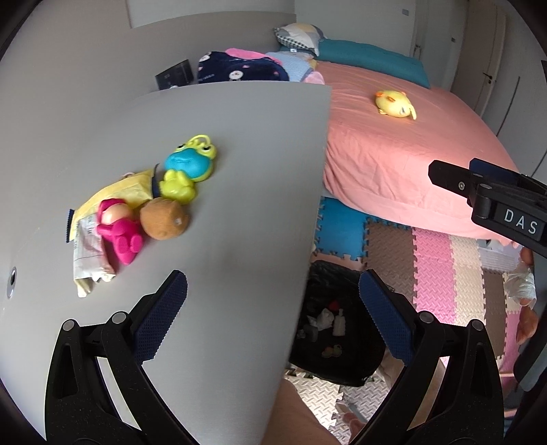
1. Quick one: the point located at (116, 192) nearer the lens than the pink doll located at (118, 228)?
No.
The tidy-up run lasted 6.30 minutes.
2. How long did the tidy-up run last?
The tidy-up run lasted 6.30 minutes.
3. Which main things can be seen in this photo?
A grey table with colourful toys and folded fabric, a bed with pillows and a yellow toy, a black bin, foam floor tiles and a black gripper.
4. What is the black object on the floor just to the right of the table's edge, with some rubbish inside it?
A bin with a black lining
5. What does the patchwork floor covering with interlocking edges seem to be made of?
It seems to be made of foam.
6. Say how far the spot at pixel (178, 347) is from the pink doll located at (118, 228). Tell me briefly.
Close to 106 mm.
